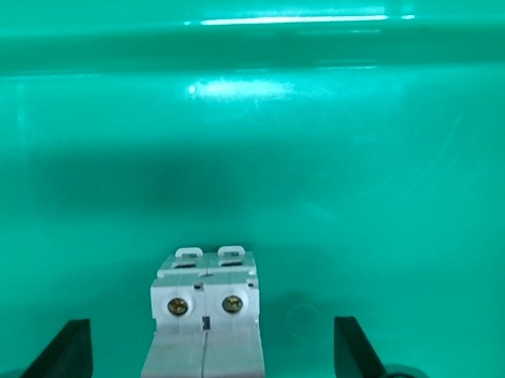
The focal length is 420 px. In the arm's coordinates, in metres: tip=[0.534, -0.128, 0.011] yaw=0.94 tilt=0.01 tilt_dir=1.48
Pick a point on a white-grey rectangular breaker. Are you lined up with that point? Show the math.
White-grey rectangular breaker: at (203, 346)
Spot straight below the gripper: (212, 325)
Error right in the picture ~ -0.002 m
Error up in the picture ~ 0.007 m (as if seen from straight overhead; perspective puts the point's pixel below the landing spot)
Picture right, in the arm's axes = (cos(yaw), sin(yaw)) = (cos(0.94), sin(0.94)) = (0.590, 0.808)
Picture up, in the arm's axes = (-sin(yaw), cos(yaw)) = (-0.808, 0.590)
Move = error right * picture right + error up * picture up = -0.002 * (0.590, 0.808) + 0.007 * (-0.808, 0.590) = (-0.007, 0.003) m
Goal = tip + move = (0.534, -0.128) + (-0.007, 0.003) = (0.527, -0.125) m
Length of the move = sqrt((-0.007)**2 + 0.003**2) = 0.008 m
Lined up (within 0.02 m)? 0.008 < 0.02, so yes
